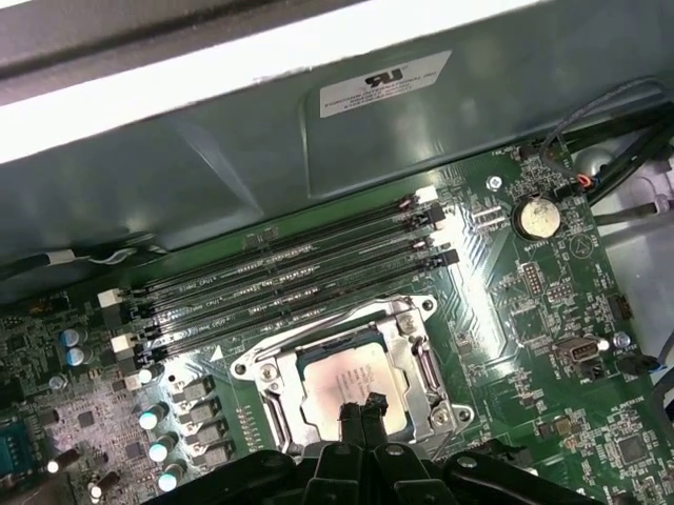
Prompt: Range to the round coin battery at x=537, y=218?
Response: approx. 20.4 centimeters

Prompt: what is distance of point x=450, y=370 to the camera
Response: approx. 20.3 centimeters

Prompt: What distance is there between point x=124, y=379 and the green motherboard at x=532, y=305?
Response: approx. 20.0 centimeters

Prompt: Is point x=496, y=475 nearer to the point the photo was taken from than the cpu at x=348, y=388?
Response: yep

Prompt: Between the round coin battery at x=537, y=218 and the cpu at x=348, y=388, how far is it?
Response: approx. 12.3 centimeters

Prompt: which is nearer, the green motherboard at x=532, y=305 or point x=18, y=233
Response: point x=18, y=233

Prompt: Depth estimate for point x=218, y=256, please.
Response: approx. 20.1 centimeters

